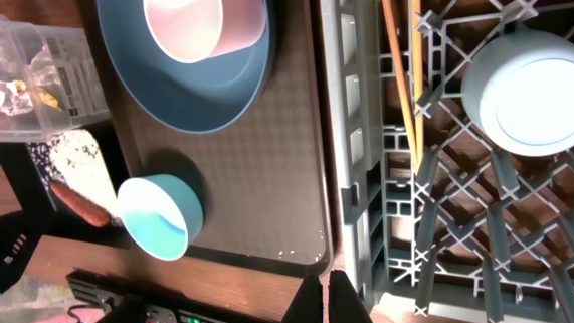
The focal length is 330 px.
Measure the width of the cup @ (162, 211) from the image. 115 millimetres
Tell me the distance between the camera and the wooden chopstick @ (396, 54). 260 millimetres
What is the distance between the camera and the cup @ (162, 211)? 476 millimetres
